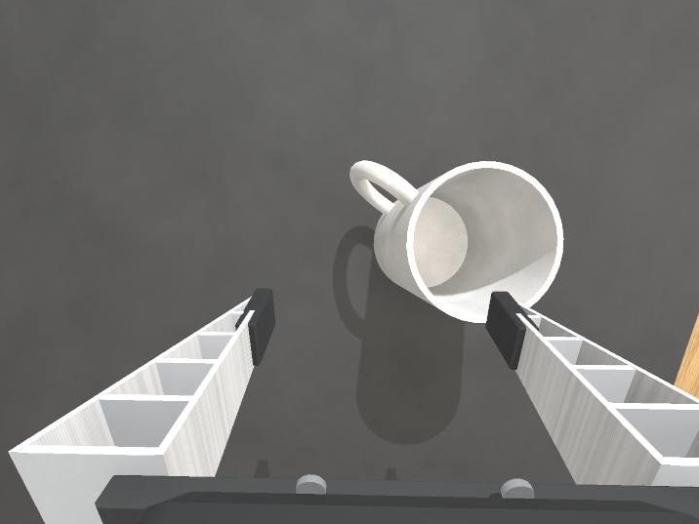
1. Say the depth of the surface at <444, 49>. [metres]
0.270 metres
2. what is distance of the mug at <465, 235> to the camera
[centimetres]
27.5 centimetres
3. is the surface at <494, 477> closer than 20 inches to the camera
Yes
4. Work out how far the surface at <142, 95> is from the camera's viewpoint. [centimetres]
25.6 centimetres
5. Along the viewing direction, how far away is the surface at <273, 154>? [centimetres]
26.5 centimetres
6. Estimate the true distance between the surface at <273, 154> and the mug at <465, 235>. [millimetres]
159 millimetres
